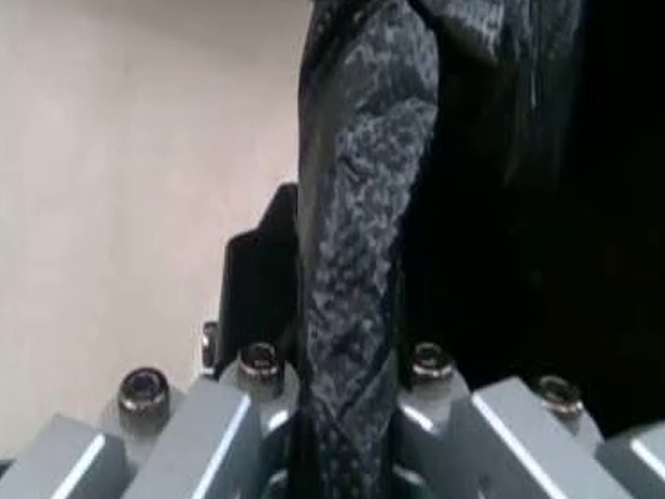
Would you say the spot at (56, 34) sits under 9.9 inches away from the camera?
A. No
B. Yes
A
how far away is the spot at (213, 423) from the camera in this shot
A. 3.0 inches
B. 0.9 inches
C. 1.6 inches
D. 0.5 inches
A
Tell me how far into the scene the spot at (132, 100) sits, measured from the camera.
A. 30.5 inches
B. 59.8 inches
C. 117.3 inches
D. 15.5 inches
D
Does the spot at (494, 457) or the spot at (20, 84) sit farther from the camera?
A. the spot at (494, 457)
B. the spot at (20, 84)
B
Is it more than 7 inches from the camera to the spot at (314, 451)?
A. Yes
B. No
B
Distance of the spot at (400, 152) from the lens?
A. 3.7 inches
B. 7.9 inches
C. 17.1 inches
A
I'd like to know the distance between the spot at (56, 34) and the spot at (314, 451).
A. 3.2 inches
B. 6.6 inches
C. 27.7 inches
D. 13.5 inches
D
In the actual world, the spot at (400, 152) is how far from the spot at (20, 84)?
A. 13.7 inches
B. 8.2 inches
A
